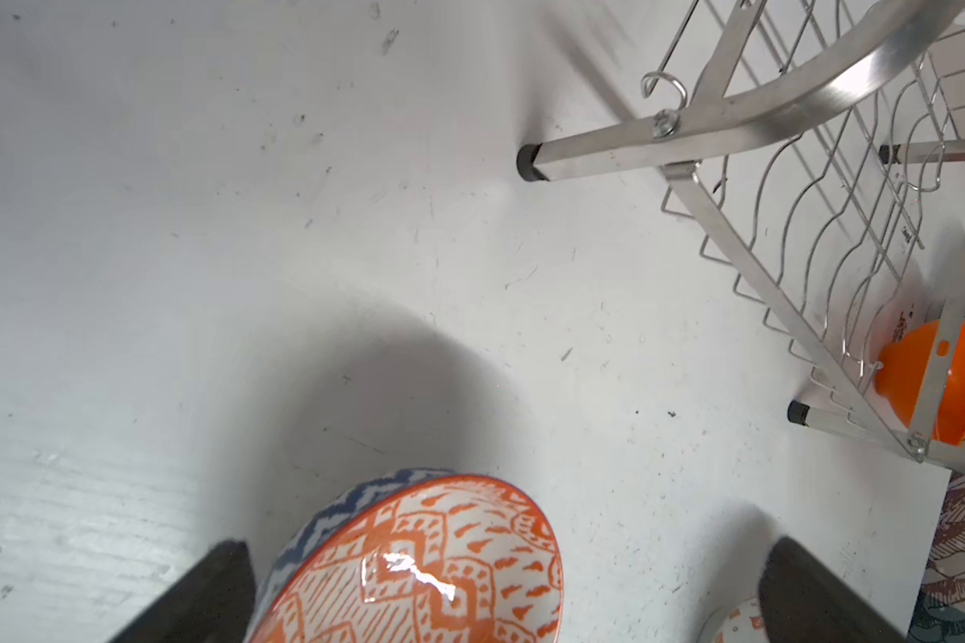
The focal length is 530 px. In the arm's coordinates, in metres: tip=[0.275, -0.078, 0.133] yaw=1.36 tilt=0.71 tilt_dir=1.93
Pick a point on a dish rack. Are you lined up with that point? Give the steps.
Dish rack: at (774, 139)
Spot straight below the gripper: (299, 381)
Gap right in the image ≈ 0.101 m
Gap up in the image ≈ 0.077 m
Image right, in the arm's axes = (cos(yaw), sin(yaw)) = (cos(1.36), sin(1.36)) = (0.209, 0.978)
Image up, in the arm's axes = (-sin(yaw), cos(yaw)) = (-0.978, 0.209)
Move = gap right × image right + gap up × image up = 0.101 × (0.209, 0.978) + 0.077 × (-0.978, 0.209) = (-0.054, 0.115) m
Goal = tip + move = (0.275, -0.078) + (-0.054, 0.115) = (0.221, 0.037) m
Distance to move = √((-0.054)² + 0.115²) = 0.127 m
Lined up (within 0.02 m)? 0.127 ≥ 0.02, so no
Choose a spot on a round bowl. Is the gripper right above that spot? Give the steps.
Round bowl: at (405, 635)
Spot straight below the gripper: (299, 381)
Gap right in the image ≈ 0.030 m
Gap up in the image ≈ -0.095 m
Image right, in the arm's axes = (cos(yaw), sin(yaw)) = (cos(1.36), sin(1.36)) = (0.209, 0.978)
Image up, in the arm's axes = (-sin(yaw), cos(yaw)) = (-0.978, 0.209)
Move = gap right × image right + gap up × image up = 0.030 × (0.209, 0.978) + (-0.095) × (-0.978, 0.209) = (0.099, 0.009) m
Goal = tip + move = (0.275, -0.078) + (0.099, 0.009) = (0.374, -0.069) m
Distance to move = √(0.099² + 0.009²) = 0.099 m
Lined up (within 0.02 m)? 0.099 ≥ 0.02, so no
